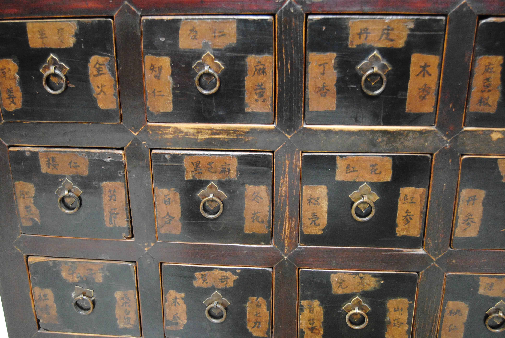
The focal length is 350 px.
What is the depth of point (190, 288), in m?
0.410
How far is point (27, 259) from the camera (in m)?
0.422
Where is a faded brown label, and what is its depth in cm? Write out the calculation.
Location: (379, 32)
Endpoints: (349, 33), (409, 31)
Span in pixels = √((409 - 349)² + (33 - 31)²) = 60 px
True span ≈ 5.9 cm
Distance from the camera = focal length × true span / span in pixels = 350 × 5.9 / 60 = 34.4 cm
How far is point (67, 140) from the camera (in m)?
0.384
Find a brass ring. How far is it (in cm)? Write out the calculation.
Location: (198, 81)
Endpoints: (206, 65), (208, 94)
Span in pixels = √((208 - 206)² + (94 - 65)²) = 29 px
True span ≈ 2.9 cm
Distance from the camera = focal length × true span / span in pixels = 350 × 2.9 / 29 = 35.0 cm
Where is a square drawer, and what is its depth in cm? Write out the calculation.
Location: (224, 72)
Endpoints: (144, 64), (273, 73)
Span in pixels = √((273 - 144)² + (73 - 64)²) = 129 px
True span ≈ 13.1 cm
Distance from the camera = focal length × true span / span in pixels = 350 × 13.1 / 129 = 35.5 cm
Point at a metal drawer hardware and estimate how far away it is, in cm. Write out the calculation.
Location: (372, 69)
Endpoints: (371, 95), (375, 50)
Span in pixels = √((375 - 371)² + (95 - 50)²) = 45 px
True span ≈ 4.4 cm
Distance from the camera = focal length × true span / span in pixels = 350 × 4.4 / 45 = 34.2 cm
